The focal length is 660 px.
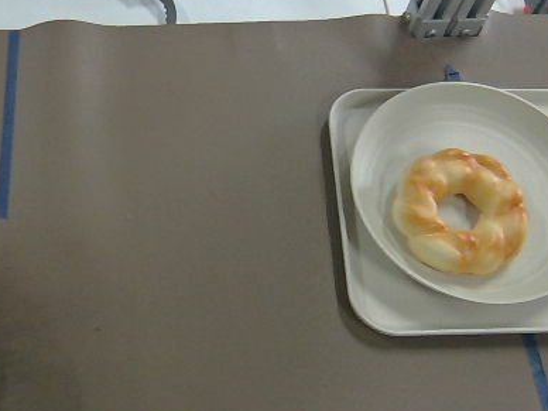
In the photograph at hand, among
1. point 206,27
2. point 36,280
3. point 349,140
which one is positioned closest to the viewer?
point 36,280

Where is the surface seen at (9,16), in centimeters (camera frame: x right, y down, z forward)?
(-29.8, -21.4, 72.4)

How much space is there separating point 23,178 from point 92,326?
0.460ft

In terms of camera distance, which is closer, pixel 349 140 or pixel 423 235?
pixel 423 235

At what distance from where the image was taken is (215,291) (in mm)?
495

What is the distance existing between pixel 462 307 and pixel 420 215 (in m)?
0.077

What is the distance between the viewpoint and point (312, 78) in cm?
60.2

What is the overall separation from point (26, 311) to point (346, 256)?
9.65 inches

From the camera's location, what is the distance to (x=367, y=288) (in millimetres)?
510

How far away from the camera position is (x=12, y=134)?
1.754 feet

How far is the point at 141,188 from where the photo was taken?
527 mm

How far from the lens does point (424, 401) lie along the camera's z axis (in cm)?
47.8

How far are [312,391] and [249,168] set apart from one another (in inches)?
7.41

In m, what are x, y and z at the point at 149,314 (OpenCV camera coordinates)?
(-0.093, 0.081, 0.479)

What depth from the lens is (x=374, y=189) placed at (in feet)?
1.780

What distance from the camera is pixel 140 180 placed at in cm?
53.1

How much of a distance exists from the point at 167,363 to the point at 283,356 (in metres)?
0.084

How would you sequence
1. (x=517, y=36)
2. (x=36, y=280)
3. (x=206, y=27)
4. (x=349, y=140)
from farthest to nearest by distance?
(x=517, y=36), (x=206, y=27), (x=349, y=140), (x=36, y=280)

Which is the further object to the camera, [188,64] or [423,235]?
[188,64]

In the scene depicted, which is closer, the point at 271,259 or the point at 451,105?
the point at 271,259

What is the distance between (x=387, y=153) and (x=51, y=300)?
296 millimetres

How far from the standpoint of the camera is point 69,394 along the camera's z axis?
17.47 inches

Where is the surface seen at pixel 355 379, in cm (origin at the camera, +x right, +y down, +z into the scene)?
(5.8, 12.6, 47.9)
